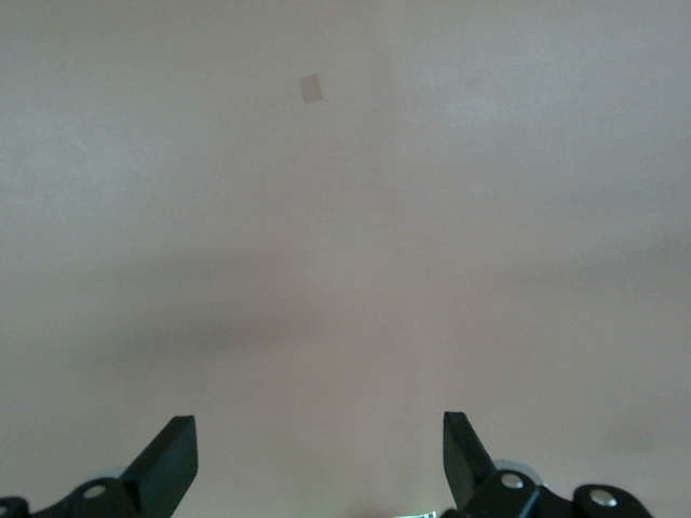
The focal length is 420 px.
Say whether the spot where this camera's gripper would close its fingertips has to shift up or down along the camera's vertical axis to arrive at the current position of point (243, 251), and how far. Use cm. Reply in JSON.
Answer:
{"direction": "up", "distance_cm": 7.8}

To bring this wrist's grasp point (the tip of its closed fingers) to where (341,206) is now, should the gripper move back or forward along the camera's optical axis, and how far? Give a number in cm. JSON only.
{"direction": "forward", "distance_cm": 37.1}

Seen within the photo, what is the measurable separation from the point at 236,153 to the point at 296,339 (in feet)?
0.842

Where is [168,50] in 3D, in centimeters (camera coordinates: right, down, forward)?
(-21.1, -25.0, 48.6)

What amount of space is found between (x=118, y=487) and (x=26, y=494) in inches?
28.47

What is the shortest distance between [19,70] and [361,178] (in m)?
0.420

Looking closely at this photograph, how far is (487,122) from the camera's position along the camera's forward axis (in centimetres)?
51.4

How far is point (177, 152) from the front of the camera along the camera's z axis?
0.514 m

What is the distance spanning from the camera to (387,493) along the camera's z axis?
0.643 meters

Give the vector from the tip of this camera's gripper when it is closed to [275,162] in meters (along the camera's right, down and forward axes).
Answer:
(-0.080, -0.188, 0.356)

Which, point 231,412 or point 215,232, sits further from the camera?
point 231,412

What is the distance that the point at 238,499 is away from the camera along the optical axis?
63.8 cm

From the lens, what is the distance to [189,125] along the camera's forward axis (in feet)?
1.664

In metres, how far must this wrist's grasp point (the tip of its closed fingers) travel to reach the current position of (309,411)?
0.469

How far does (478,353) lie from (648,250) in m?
0.264

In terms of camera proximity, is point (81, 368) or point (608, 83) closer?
point (608, 83)

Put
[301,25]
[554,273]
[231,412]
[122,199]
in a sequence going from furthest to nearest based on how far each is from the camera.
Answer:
[231,412] → [554,273] → [122,199] → [301,25]

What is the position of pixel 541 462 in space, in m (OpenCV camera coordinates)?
(0.294, 0.304, 0.634)

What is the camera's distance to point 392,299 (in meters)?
0.567

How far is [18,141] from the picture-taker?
50.5 cm

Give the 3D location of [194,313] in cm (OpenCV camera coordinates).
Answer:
(-20.8, 6.7, 56.4)

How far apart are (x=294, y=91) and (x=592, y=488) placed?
0.495 m

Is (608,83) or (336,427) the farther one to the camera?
(336,427)

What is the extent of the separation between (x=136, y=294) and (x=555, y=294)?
56.6 cm

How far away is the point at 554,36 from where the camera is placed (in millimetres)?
491

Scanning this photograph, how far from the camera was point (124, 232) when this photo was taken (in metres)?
0.536

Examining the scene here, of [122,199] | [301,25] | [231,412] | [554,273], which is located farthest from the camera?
[231,412]
